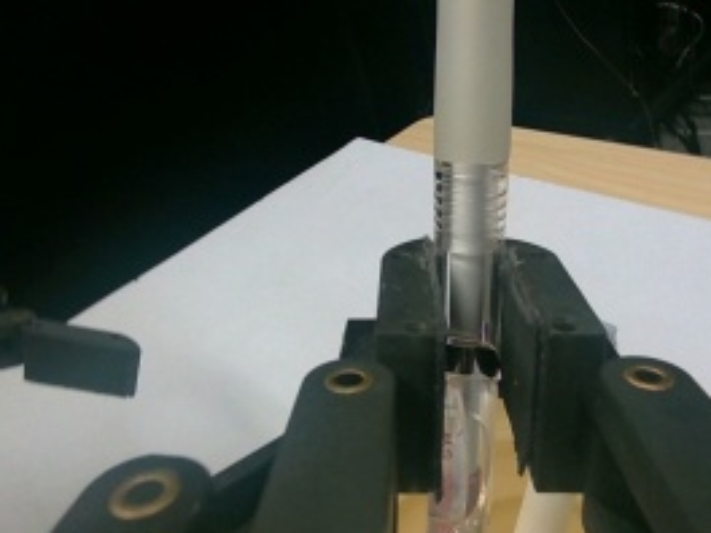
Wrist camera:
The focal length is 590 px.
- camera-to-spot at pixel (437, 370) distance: 8 cm
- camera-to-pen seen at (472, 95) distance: 9 cm
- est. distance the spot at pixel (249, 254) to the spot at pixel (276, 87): 74 cm
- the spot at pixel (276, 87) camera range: 113 cm
